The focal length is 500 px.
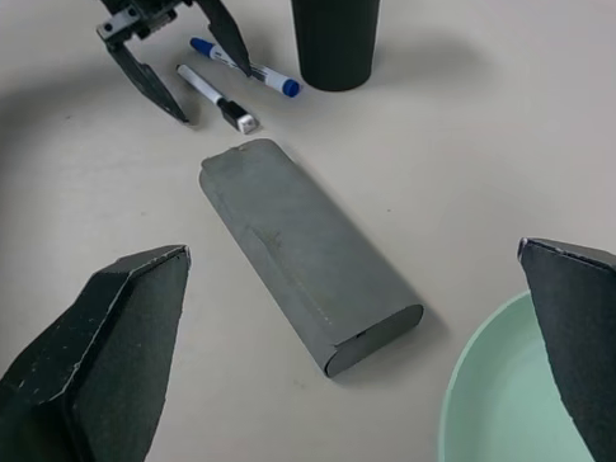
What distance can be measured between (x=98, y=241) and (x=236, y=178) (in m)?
0.096

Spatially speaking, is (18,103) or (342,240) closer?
(342,240)

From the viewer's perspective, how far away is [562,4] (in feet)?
1.536

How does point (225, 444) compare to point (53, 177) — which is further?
point (53, 177)

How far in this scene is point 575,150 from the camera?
340mm

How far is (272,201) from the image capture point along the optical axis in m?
0.293

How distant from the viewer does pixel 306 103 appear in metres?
0.386

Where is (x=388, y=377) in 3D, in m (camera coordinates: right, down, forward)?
(0.038, 0.071, 0.246)

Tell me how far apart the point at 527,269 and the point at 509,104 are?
1.007ft

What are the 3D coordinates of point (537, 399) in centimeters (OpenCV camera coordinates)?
(10.3, 7.6, 23.0)

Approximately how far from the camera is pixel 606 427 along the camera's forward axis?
0.078m

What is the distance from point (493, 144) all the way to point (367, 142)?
8.6 cm

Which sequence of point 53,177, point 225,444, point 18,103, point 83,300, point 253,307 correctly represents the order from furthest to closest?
point 18,103
point 53,177
point 253,307
point 225,444
point 83,300

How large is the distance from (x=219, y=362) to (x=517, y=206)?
7.86 inches

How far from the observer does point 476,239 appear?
29.5 centimetres

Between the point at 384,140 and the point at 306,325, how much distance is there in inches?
6.46

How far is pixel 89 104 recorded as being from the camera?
0.400m

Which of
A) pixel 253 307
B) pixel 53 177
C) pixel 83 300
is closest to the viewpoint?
pixel 83 300

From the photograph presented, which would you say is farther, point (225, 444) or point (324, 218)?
point (324, 218)

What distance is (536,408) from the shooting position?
0.228 m

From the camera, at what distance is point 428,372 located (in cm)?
24.7

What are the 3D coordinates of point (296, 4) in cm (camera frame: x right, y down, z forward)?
(-0.8, -16.1, 34.8)

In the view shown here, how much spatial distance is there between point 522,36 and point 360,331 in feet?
1.108
